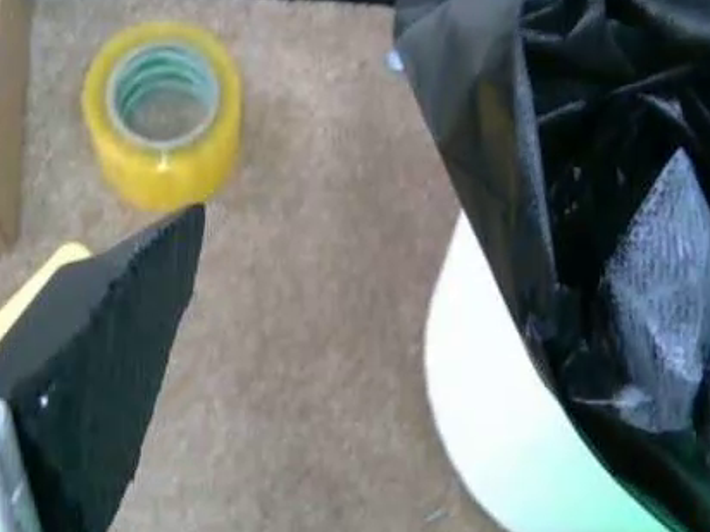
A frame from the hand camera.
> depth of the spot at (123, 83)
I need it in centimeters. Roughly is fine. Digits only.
46
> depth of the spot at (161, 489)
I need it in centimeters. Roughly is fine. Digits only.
39
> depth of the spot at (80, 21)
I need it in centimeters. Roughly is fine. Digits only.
51
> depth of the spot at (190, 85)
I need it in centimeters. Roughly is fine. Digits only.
49
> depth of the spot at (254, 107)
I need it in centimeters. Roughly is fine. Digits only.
51
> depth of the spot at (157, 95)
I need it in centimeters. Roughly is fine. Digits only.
49
